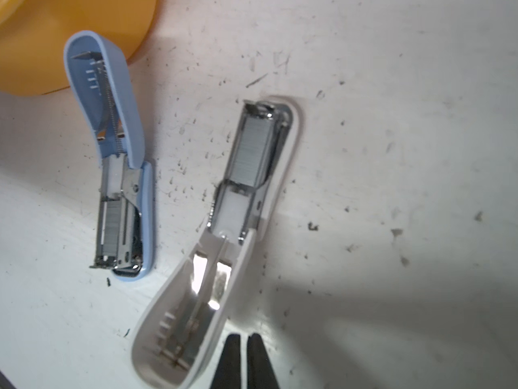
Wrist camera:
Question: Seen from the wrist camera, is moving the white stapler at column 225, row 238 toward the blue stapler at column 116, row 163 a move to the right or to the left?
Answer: left

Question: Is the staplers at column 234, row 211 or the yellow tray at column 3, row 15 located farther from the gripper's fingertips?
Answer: yellow tray

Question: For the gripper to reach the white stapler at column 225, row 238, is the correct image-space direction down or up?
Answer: up

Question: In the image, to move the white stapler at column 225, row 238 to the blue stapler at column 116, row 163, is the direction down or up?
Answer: up

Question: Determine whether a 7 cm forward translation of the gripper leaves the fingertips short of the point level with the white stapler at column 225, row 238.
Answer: No.

